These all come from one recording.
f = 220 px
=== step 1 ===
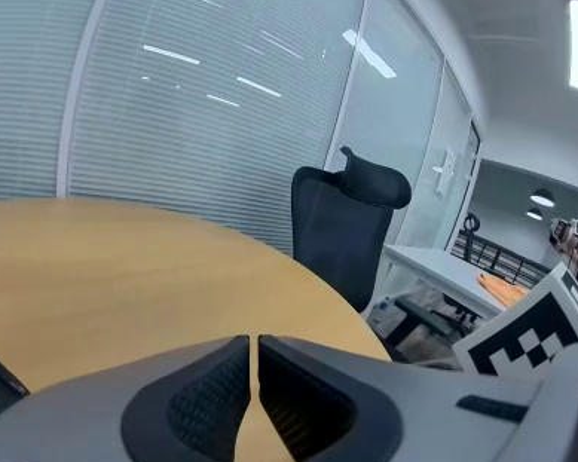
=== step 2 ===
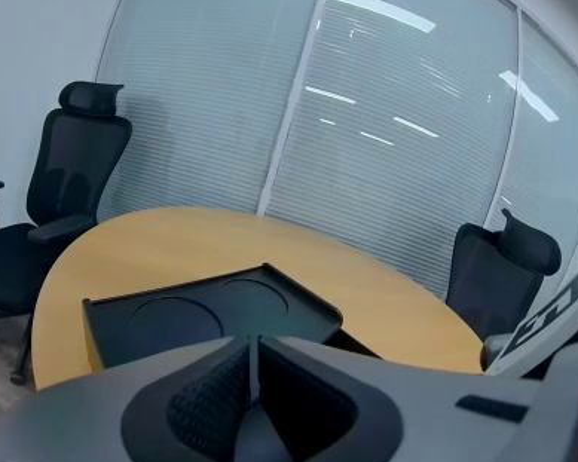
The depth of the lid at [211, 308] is 0.199m.
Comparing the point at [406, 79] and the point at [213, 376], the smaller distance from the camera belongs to the point at [213, 376].
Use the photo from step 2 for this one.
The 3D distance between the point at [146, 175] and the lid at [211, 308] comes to 0.974m.
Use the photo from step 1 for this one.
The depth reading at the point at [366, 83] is 1.039m.
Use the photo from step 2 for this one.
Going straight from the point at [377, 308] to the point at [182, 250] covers 0.422m.
